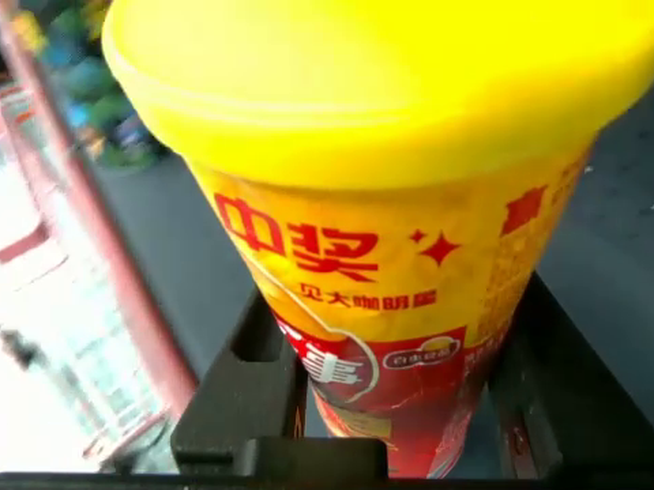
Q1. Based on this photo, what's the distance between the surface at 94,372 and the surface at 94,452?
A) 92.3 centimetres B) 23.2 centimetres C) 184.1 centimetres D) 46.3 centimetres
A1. B) 23.2 centimetres

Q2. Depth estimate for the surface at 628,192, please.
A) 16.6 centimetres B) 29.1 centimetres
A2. B) 29.1 centimetres

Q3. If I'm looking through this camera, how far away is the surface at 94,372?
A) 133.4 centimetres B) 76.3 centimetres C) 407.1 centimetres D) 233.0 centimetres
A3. A) 133.4 centimetres

